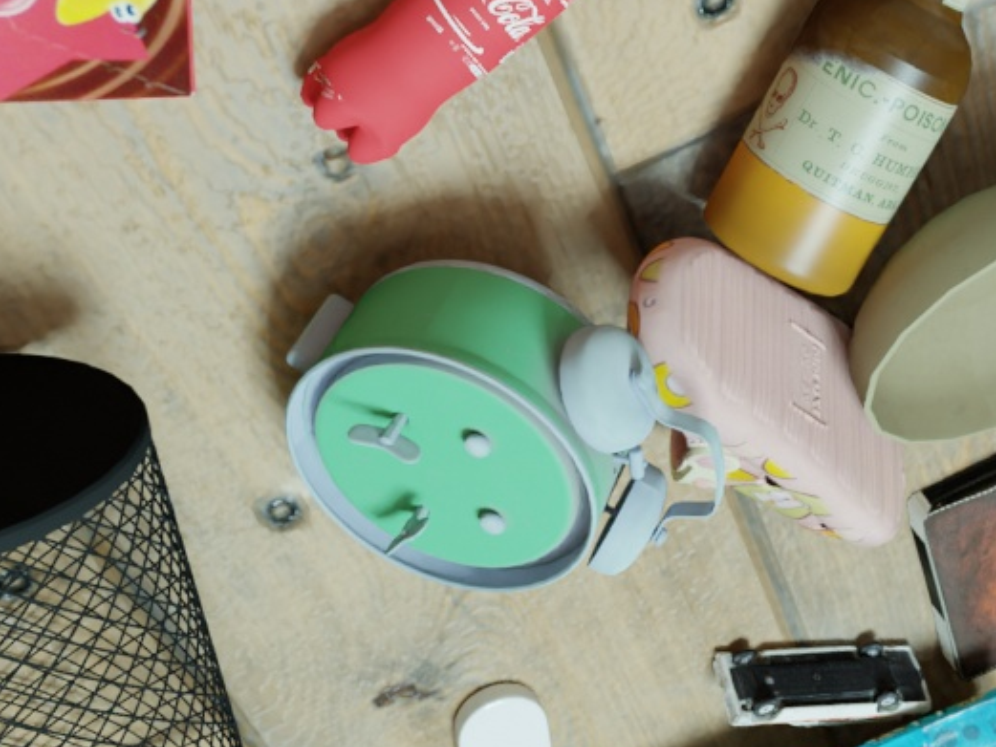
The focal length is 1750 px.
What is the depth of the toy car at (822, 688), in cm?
87.6
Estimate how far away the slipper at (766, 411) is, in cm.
73.9
